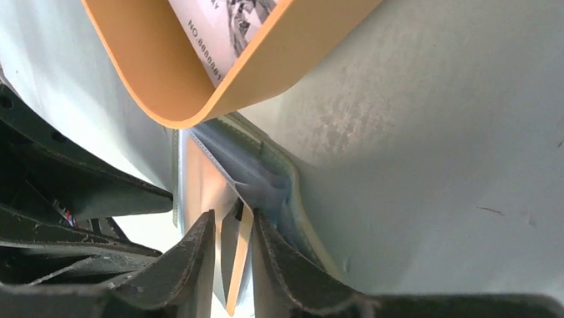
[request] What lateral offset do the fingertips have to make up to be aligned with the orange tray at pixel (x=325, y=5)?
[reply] right by 2 cm
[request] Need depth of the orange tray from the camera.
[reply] 7 cm
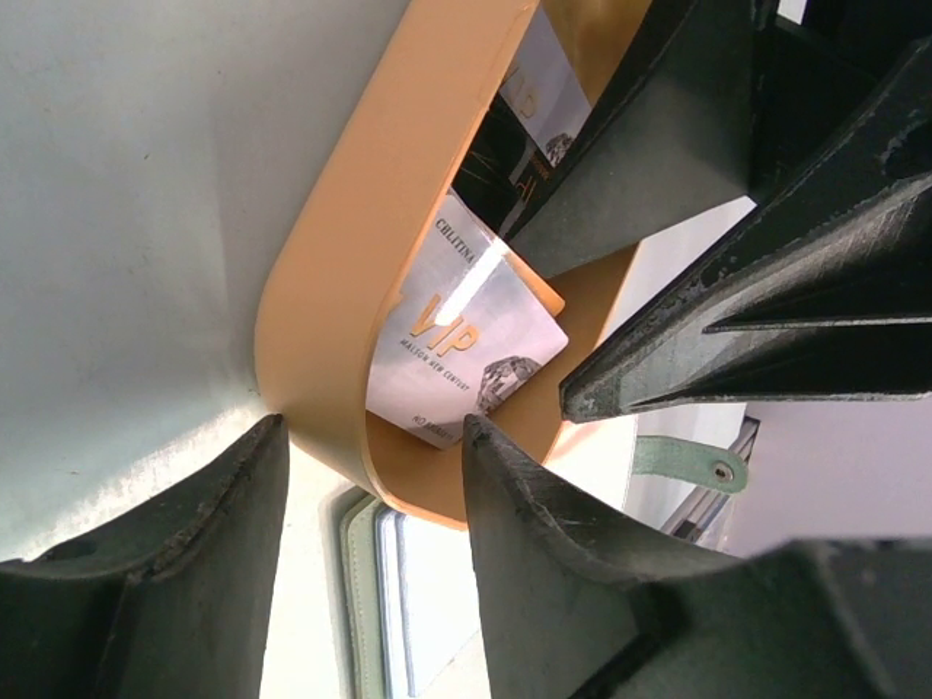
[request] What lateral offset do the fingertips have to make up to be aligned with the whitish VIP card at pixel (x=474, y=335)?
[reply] right by 3 cm
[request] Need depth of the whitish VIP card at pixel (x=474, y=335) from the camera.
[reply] 17 cm
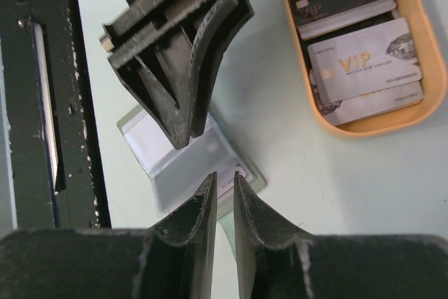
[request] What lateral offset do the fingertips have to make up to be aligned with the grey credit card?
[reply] right by 13 cm
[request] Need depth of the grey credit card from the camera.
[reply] 24 cm
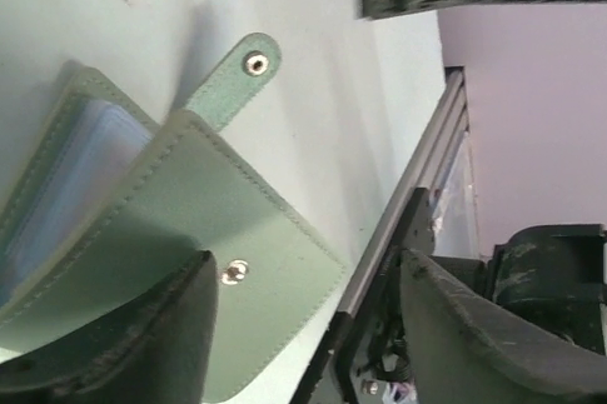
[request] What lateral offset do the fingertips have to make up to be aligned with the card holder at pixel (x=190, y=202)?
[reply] left by 3 cm
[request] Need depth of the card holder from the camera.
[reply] 13 cm
